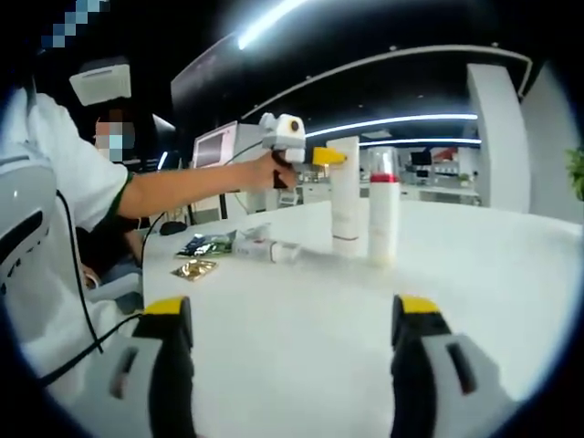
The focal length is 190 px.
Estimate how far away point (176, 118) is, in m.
0.924
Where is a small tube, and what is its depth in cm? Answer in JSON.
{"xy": [384, 191], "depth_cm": 22.8}
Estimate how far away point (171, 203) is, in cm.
32.4
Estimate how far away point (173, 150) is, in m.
1.387
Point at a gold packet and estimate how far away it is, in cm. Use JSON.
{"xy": [193, 269], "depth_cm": 27.0}
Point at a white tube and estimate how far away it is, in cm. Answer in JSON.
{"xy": [343, 173], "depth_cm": 27.3}
